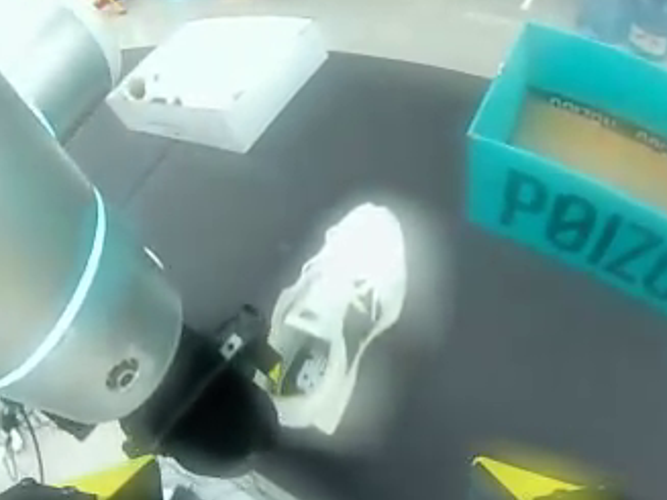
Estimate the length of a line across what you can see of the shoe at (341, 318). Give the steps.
Physical size ≈ 11.8 cm
Edges: (285, 288), (376, 338)
Size in the image = sqrt((376 - 285)^2 + (338 - 288)^2) = 104 px
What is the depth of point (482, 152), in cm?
41.0
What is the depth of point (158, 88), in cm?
70.9
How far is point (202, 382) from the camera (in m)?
0.245
